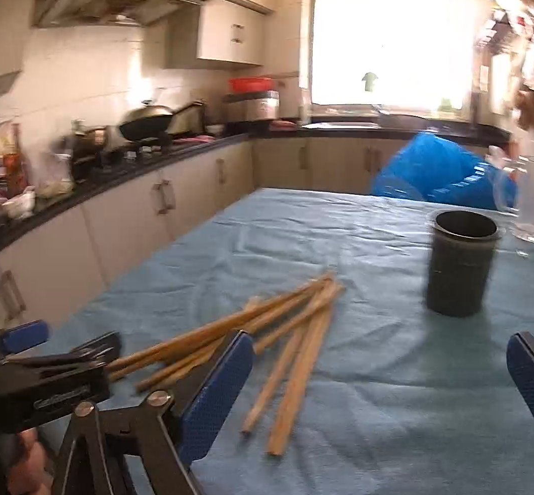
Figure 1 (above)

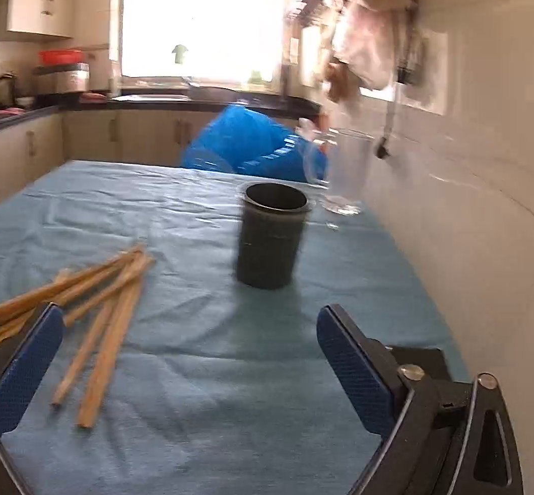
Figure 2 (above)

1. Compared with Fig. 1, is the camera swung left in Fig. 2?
no
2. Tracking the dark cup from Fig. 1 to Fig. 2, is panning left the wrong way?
no
